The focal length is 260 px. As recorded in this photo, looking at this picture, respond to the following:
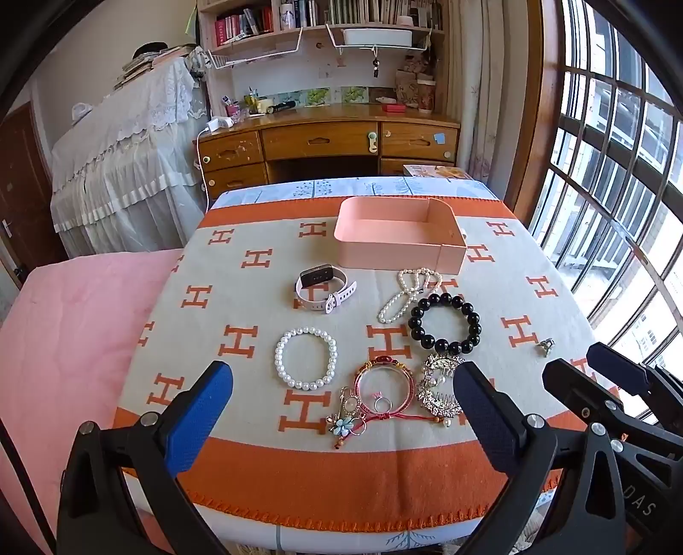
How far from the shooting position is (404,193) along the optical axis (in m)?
0.516

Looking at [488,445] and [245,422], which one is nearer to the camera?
[488,445]

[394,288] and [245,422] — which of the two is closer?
[245,422]

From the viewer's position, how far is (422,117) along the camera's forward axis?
890 mm

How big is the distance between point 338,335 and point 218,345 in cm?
14.5

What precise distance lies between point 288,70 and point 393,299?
1.517 m

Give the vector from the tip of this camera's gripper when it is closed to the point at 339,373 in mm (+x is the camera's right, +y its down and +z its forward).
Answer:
(-1, 50, 128)

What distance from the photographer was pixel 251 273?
370mm

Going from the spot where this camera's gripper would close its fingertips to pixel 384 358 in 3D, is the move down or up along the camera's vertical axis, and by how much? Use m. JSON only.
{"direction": "down", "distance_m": 0.035}

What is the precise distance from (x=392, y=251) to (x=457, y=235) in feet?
0.332

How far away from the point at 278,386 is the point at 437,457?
17.1cm

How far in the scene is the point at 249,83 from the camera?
3.662 feet

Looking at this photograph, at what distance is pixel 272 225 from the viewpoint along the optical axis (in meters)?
0.455

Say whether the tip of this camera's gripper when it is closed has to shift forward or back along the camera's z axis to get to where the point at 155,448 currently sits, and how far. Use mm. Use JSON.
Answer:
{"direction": "back", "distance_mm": 80}

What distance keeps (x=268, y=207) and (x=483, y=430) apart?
0.520 metres

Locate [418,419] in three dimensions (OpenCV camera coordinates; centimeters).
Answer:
(7.4, 12.2, 21.8)

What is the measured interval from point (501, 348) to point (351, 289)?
19.7 cm

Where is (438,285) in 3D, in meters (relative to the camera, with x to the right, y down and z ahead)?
(0.128, -0.005, 0.326)

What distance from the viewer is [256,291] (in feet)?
1.129

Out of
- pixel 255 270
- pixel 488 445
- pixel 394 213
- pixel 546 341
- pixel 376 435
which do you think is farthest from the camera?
pixel 394 213

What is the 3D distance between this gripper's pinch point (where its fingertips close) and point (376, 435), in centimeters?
13.1

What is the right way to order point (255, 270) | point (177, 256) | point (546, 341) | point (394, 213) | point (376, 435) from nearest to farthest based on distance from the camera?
1. point (376, 435)
2. point (546, 341)
3. point (255, 270)
4. point (394, 213)
5. point (177, 256)

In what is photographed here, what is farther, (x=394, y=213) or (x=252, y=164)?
(x=252, y=164)

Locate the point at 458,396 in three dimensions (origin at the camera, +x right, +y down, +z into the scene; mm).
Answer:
(52, 47, 100)

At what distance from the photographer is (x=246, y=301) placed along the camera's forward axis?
333 mm

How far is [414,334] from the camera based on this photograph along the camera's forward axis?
273mm

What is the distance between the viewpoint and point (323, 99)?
1.226 m
